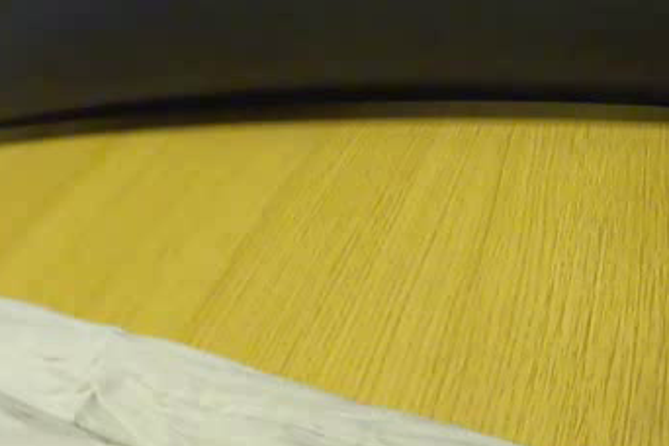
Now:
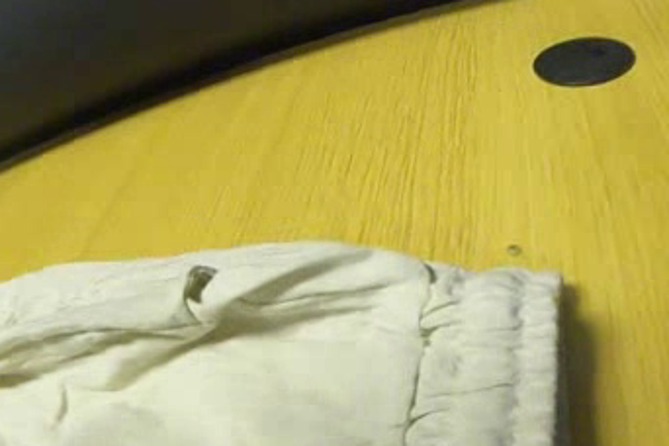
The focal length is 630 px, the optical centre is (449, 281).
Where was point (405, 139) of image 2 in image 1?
[662, 310]
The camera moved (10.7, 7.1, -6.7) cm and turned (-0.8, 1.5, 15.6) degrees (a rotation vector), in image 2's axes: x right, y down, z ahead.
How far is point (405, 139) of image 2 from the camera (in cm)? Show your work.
In image 1: (662, 310)
Lens distortion: too large to triangulate
Depth by eye ≈ 32.6 cm
